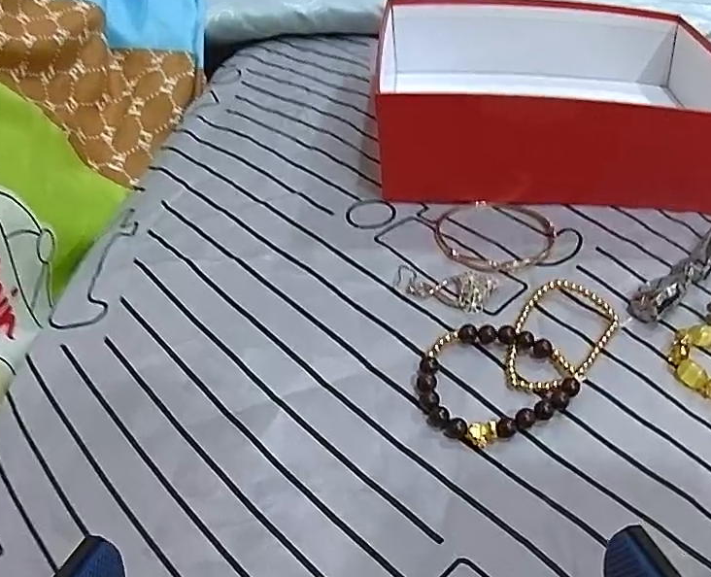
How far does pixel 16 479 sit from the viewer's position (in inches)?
8.36

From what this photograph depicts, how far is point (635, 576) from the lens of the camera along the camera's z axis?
0.298 ft

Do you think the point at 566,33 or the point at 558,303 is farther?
the point at 566,33

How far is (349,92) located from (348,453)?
29.4 centimetres

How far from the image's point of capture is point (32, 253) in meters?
0.299

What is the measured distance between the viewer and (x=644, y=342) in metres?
0.243

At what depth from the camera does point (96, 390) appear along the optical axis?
0.242m

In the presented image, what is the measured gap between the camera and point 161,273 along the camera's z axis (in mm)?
293

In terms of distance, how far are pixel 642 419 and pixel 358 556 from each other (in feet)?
0.407

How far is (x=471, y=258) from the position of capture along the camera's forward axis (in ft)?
0.940

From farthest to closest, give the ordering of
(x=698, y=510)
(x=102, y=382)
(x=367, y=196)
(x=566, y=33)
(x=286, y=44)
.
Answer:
(x=286, y=44)
(x=566, y=33)
(x=367, y=196)
(x=102, y=382)
(x=698, y=510)

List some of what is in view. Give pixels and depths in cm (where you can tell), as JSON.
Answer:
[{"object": "dark bead bracelet", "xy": [490, 384]}, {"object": "gold bead bracelet", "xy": [563, 333]}, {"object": "silver watch", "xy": [675, 280], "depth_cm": 25.4}, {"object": "open red box", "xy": [573, 158], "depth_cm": 29.1}, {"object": "thin rose bangle", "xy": [495, 241]}]

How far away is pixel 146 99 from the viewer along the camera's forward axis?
472 millimetres

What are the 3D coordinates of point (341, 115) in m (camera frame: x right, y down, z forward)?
(-0.010, -0.120, 0.400)

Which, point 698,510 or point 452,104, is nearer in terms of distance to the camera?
point 698,510

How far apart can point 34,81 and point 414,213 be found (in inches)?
12.46

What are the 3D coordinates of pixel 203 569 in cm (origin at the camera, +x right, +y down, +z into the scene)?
(-5.3, 9.6, 18.5)

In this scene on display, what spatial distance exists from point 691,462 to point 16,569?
0.265 m
